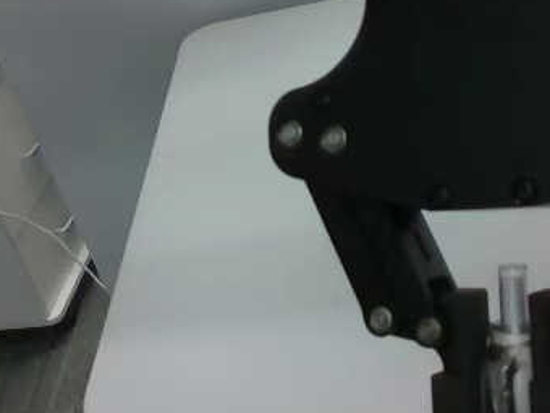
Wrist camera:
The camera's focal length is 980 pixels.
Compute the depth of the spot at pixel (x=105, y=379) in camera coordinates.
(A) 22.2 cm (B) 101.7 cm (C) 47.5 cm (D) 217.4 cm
C
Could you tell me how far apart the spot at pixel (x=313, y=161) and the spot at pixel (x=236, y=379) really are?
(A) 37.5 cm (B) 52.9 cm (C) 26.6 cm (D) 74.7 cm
C
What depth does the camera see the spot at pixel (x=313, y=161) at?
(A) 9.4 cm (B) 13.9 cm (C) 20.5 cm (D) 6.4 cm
C
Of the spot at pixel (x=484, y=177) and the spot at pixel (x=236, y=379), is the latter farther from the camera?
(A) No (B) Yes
B
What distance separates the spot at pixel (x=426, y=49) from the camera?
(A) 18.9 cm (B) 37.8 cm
A
